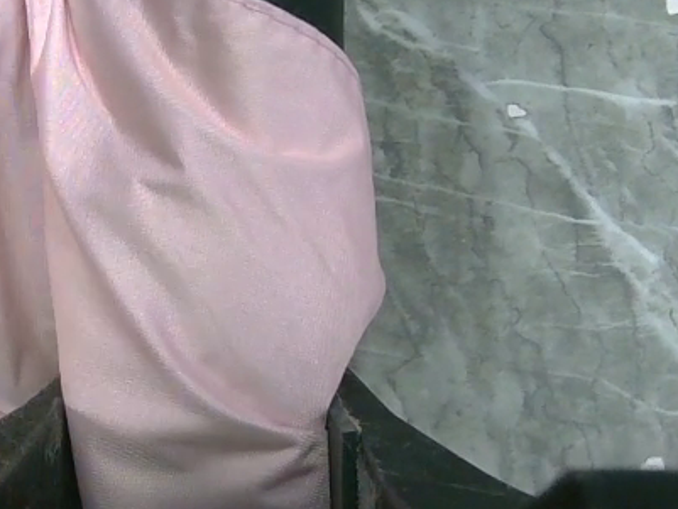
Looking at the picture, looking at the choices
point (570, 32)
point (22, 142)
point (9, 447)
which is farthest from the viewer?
point (570, 32)

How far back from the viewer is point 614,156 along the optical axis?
15.6 centimetres

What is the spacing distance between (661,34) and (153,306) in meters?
0.115

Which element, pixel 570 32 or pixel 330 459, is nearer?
pixel 330 459

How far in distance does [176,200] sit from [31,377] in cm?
4.3

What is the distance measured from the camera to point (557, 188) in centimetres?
15.8

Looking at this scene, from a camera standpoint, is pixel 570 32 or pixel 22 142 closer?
pixel 22 142

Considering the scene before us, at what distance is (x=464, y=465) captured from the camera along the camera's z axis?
91 mm

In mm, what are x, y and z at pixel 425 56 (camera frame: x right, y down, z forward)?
(17, -41, 158)

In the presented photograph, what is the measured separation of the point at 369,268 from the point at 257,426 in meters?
0.030

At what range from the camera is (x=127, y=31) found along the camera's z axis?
10.2 cm

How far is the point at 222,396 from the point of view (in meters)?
0.104

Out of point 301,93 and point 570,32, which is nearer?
point 301,93

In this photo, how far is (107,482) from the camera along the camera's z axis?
0.107 meters

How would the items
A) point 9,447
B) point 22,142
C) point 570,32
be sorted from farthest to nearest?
point 570,32 → point 22,142 → point 9,447

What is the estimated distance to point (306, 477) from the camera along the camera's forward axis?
11.0 cm

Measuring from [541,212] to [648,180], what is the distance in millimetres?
21

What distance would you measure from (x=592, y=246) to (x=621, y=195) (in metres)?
0.012

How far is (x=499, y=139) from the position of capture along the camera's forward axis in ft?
0.519

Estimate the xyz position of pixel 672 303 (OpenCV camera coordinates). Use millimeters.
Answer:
(67, 10, 157)

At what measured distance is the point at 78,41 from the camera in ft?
0.344

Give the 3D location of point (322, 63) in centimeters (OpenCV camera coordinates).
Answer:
(-0.3, -2.8, 10.7)
